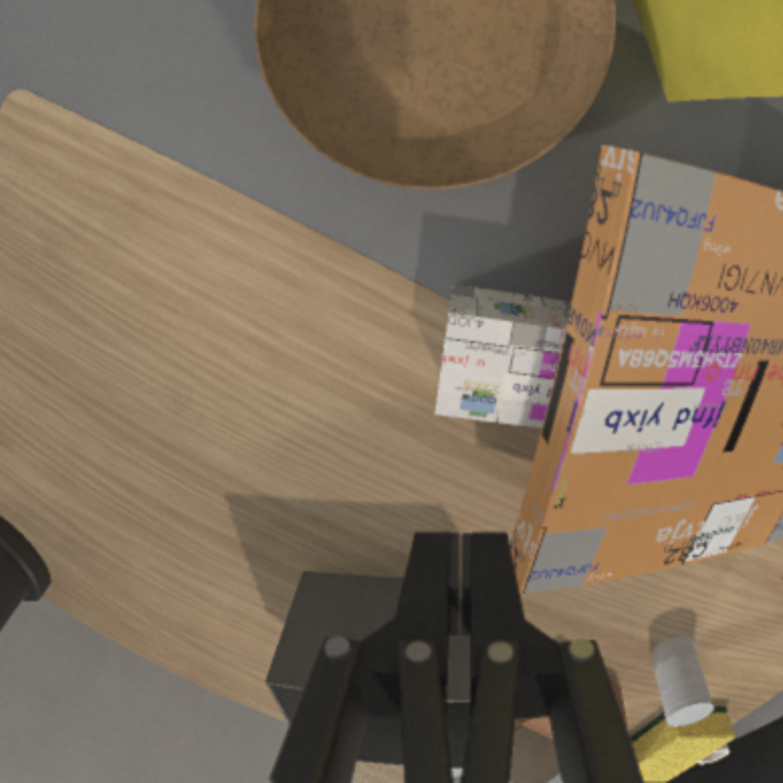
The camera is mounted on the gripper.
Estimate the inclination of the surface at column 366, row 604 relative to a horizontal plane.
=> 90 deg
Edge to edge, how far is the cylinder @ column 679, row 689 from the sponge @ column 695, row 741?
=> 8.3 centimeters
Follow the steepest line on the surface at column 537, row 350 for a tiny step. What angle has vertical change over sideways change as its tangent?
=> 0 deg
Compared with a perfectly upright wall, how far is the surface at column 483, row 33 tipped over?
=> 90 deg
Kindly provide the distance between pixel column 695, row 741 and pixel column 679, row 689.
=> 13.3 centimeters
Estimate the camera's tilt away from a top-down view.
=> 30 deg
